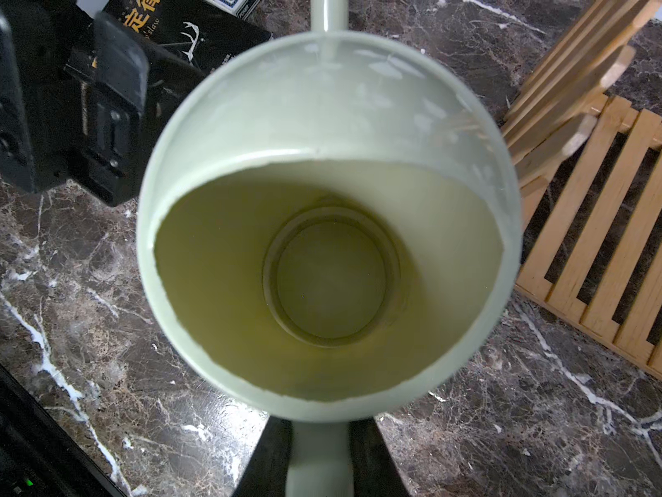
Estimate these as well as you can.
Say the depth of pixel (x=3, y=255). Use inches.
11.6 in
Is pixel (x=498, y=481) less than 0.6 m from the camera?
Yes
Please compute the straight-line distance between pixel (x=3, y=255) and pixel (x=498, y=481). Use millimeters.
555 mm
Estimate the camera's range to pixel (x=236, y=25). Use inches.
12.7 in
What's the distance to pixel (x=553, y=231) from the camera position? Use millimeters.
269 mm
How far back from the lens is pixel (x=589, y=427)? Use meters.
0.260 m
